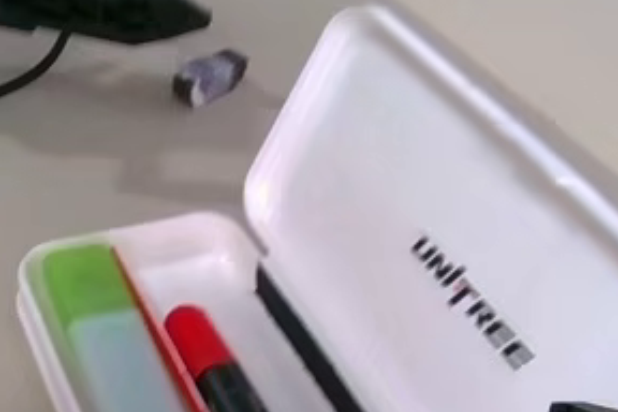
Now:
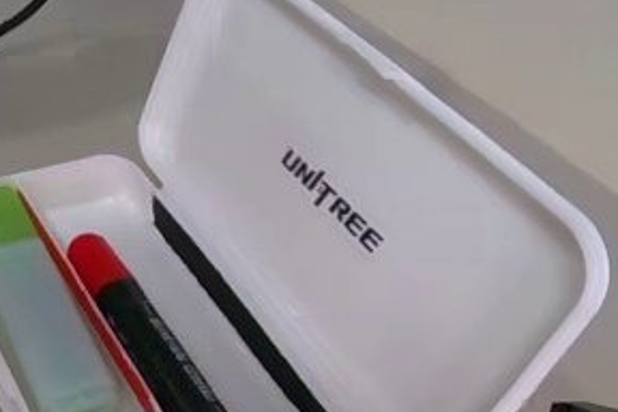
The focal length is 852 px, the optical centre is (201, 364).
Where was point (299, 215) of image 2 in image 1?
[429, 313]
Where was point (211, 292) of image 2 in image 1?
[319, 380]
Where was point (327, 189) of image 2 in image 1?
[466, 289]
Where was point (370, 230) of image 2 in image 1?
[517, 344]
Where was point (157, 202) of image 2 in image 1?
[262, 271]
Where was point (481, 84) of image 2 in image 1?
[600, 138]
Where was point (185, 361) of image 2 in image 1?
out of view
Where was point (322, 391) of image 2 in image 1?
out of view
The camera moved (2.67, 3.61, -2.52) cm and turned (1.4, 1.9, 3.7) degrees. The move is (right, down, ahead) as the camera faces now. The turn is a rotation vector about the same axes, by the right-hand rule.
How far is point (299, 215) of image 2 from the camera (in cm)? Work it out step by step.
Match in image 1: (429, 313)
Lens distortion: small
Without the rotation = (429, 313) rotated by (-1.4, -1.9, -3.7) degrees = (396, 321)
Parallax in y = 321 - 215 = 106 px
Pixels from centre = 321 - 364 = -43 px
Depth = (focal length × move down - pixels from centre × move ahead) / parallax = (852 × 3.61 - (-43) × (-2.52)) / 106 = (3075.72 - 108.36) / 106 = 2967.36 / 106 = 28.0 cm
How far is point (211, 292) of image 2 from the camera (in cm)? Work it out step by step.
Match in image 1: (319, 380)
Lens distortion: small
Without the rotation = (319, 380) rotated by (-1.4, -1.9, -3.7) degrees = (292, 394)
Parallax in y = 394 - 292 = 102 px
Pixels from centre = 394 - 364 = 30 px
Depth = (focal length × move down - pixels from centre × move ahead) / parallax = (852 × 3.61 - 30 × (-2.52)) / 102 = (3075.72 - (-75.6)) / 102 = 3151.32 / 102 = 30.9 cm
